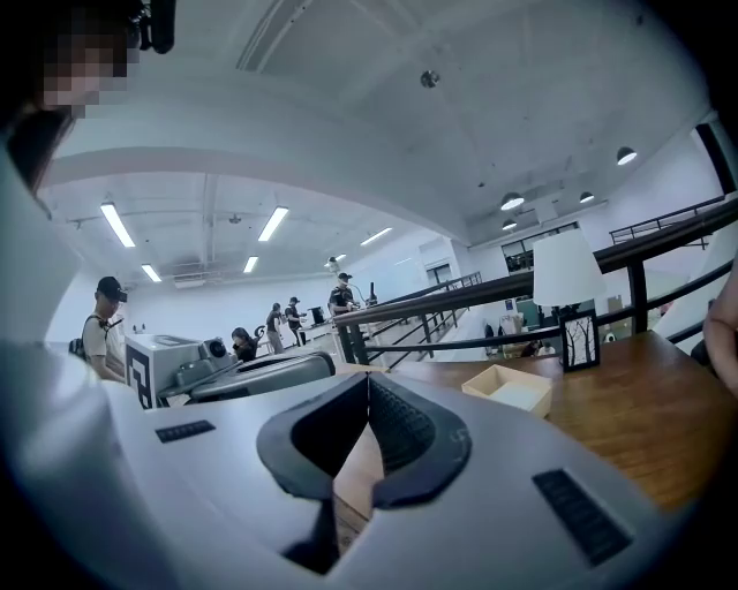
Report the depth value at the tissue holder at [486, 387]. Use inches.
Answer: 14.1 inches
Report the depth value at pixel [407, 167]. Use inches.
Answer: 96.0 inches
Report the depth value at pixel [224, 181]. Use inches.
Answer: 78.5 inches
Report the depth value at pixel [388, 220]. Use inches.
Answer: 181.0 inches
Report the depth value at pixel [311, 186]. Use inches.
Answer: 54.8 inches
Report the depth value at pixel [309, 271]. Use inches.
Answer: 212.8 inches
